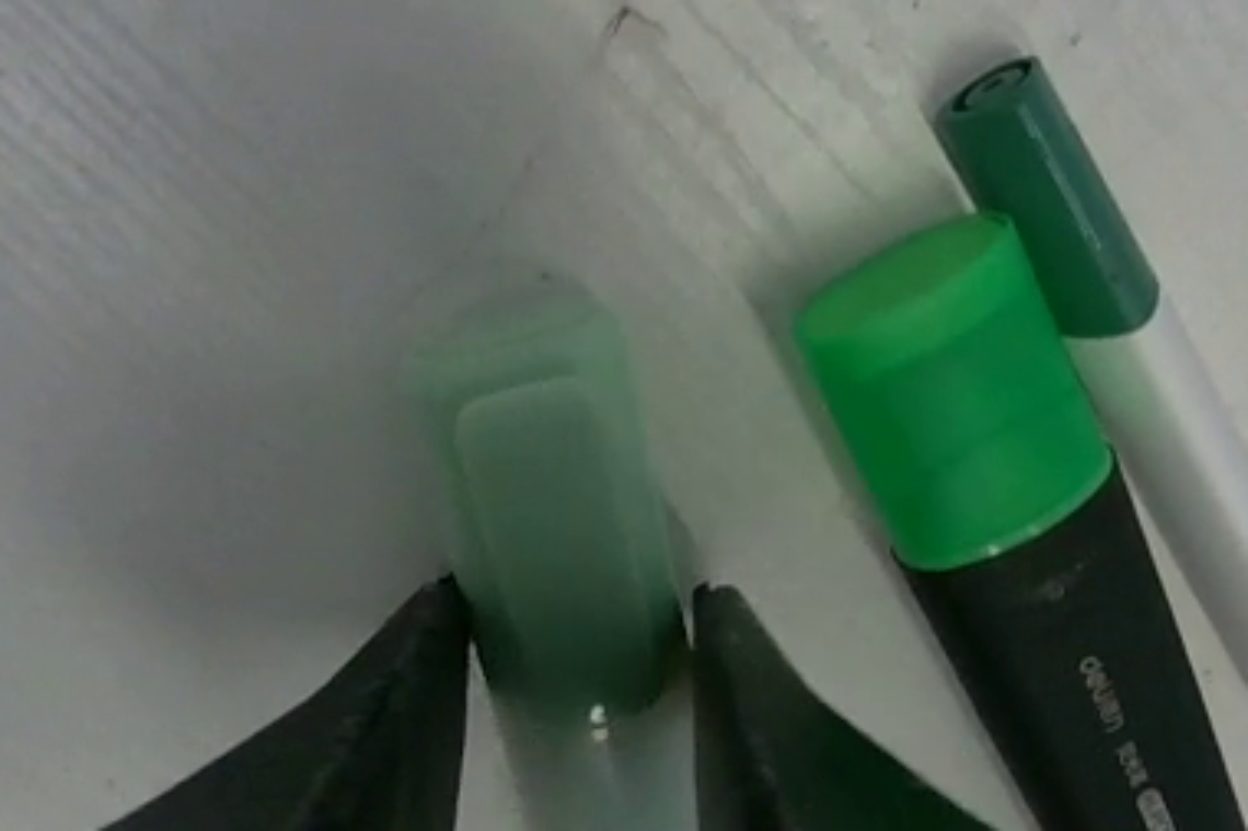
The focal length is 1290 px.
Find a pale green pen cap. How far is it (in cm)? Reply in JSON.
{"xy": [527, 402], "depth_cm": 12.7}
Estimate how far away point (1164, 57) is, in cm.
13.9
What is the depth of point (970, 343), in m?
0.13
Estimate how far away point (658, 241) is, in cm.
13.8
